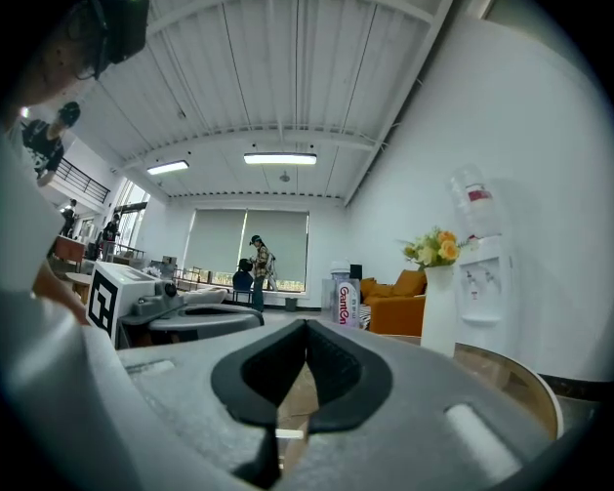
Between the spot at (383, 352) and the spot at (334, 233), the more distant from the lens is the spot at (334, 233).
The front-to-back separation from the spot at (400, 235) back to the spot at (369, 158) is 1.8 ft.
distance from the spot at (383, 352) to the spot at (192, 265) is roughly 15.9 ft
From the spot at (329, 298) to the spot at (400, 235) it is 6.3 ft.
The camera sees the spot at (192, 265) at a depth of 11.7 ft.
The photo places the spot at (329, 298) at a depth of 0.7 ft.
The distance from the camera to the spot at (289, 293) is 11.5 ft.
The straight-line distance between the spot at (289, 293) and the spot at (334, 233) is 6.3 ft.
